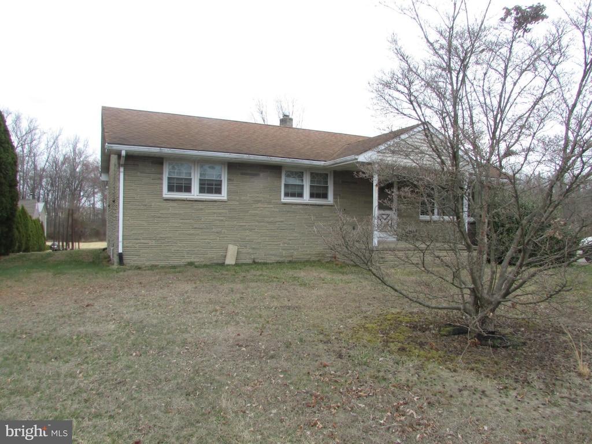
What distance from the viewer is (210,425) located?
302cm

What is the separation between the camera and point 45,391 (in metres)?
3.49

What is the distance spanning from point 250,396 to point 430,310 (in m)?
3.72

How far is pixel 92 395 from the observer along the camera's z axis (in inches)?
136

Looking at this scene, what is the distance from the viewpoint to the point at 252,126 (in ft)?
49.6

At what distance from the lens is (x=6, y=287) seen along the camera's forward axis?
8.18 m

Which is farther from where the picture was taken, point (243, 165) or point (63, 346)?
point (243, 165)

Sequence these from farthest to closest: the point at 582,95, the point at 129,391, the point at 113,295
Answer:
the point at 113,295 → the point at 582,95 → the point at 129,391

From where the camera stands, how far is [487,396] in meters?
3.51

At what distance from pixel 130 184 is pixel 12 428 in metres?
8.41

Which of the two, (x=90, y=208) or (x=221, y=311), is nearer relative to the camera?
(x=221, y=311)

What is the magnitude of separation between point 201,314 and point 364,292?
10.4 ft

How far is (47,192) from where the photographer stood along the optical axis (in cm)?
4406

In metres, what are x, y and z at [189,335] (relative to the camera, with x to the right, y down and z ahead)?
(-1.32, 1.41, 5.02)

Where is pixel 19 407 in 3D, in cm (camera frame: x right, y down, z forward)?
(-220, 148, 321)

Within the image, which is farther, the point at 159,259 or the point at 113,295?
the point at 159,259

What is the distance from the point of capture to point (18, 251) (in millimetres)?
19547

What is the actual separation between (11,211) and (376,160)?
14042mm

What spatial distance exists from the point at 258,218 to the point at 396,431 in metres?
9.49

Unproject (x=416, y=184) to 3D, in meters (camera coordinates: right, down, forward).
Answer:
(1.40, -0.44, 4.68)

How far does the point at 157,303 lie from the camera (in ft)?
22.0

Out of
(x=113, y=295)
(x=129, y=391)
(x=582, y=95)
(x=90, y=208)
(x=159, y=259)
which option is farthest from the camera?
(x=90, y=208)

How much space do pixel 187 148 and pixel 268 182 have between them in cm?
264
